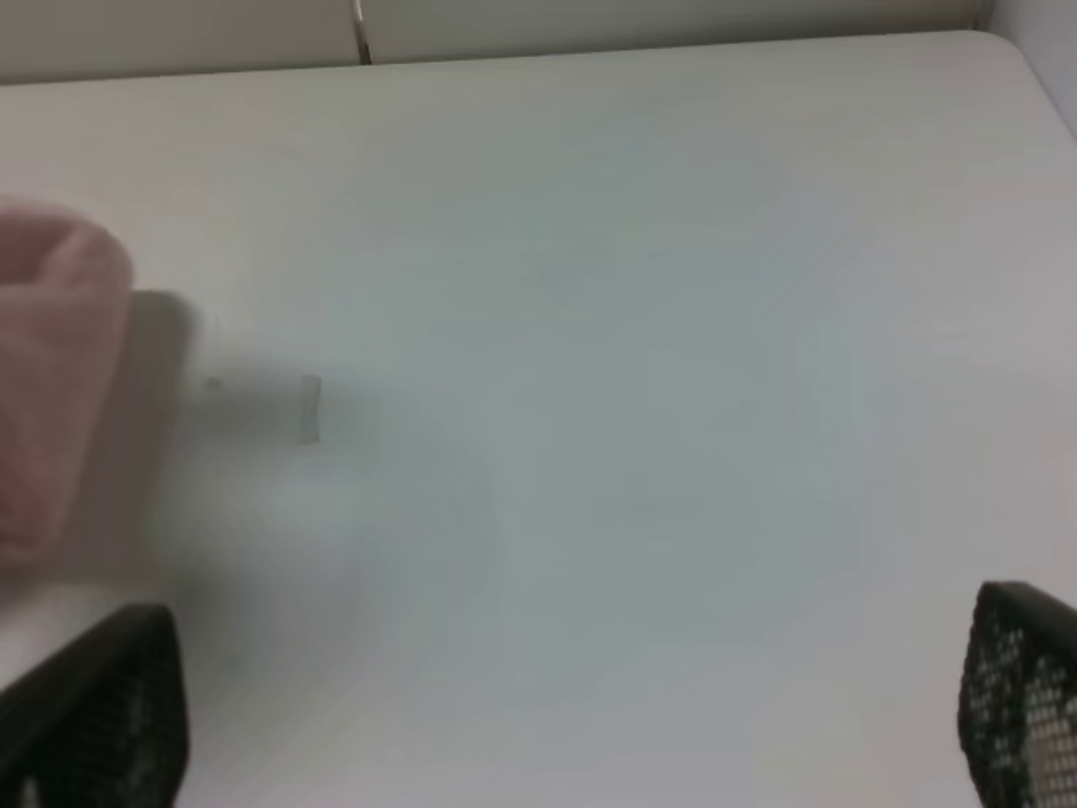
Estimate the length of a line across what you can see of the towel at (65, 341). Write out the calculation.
Physical size ≈ 14.3 cm
Edges: (65, 211), (65, 520)
Size in the image = 520 - 211 = 309 px
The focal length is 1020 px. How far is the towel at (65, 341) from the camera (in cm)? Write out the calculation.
Depth = focal length · physical size / size in the image = 1020 · 14.3 / 309 = 47.2 cm
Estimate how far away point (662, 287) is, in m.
0.540
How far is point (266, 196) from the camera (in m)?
0.589
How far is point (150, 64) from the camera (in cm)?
68.3
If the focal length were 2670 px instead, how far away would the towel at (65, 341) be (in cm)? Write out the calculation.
Depth = focal length · physical size / size in the image = 2670 · 14.3 / 309 = 123.6 cm
